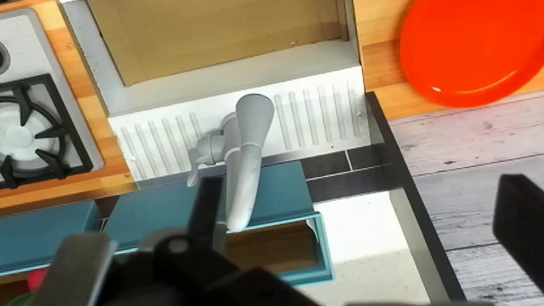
| real distance the spot at (x=371, y=43) to the tall grey faucet seen at (x=248, y=155) | 19.9 centimetres |
| the stove seen at (x=16, y=38) / the spot at (x=230, y=100) distance | 27.1 centimetres |
| camera-to-stove seen at (x=16, y=38) distance | 61.5 centimetres |
| Euclidean the spot at (x=150, y=110)–the red plate seen at (x=483, y=31) | 42.5 centimetres |
| the spot at (x=438, y=74) camera distance | 61.3 centimetres |
